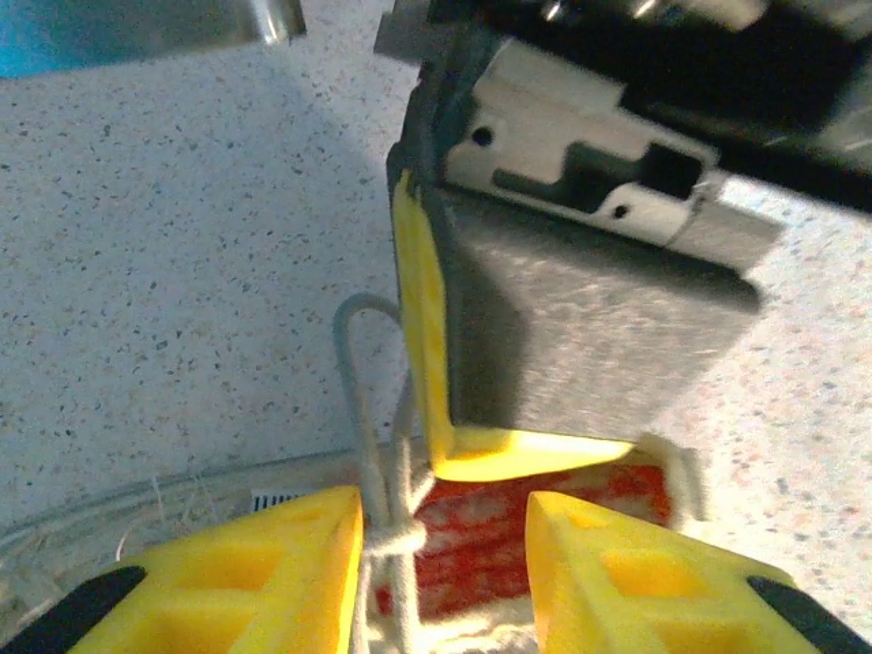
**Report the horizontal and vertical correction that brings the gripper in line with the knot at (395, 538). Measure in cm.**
1.0 left / 1.4 down

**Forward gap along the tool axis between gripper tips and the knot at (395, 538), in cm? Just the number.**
0.8

